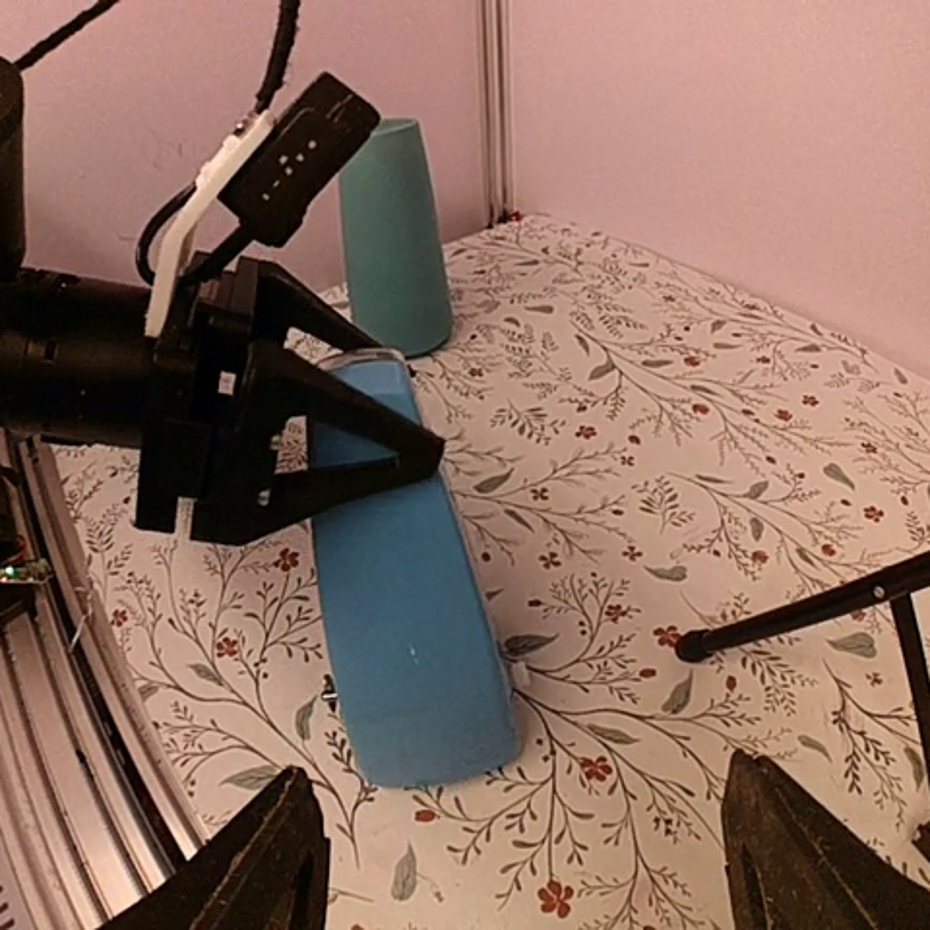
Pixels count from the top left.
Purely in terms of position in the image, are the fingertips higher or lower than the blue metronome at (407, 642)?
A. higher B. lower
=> B
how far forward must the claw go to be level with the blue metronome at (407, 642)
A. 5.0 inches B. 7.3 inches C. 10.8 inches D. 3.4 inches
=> A
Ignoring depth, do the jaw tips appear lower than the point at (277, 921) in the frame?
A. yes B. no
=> B
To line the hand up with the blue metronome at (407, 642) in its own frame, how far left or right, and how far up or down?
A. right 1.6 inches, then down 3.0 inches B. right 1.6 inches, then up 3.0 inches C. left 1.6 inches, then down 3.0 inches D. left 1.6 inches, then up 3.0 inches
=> C
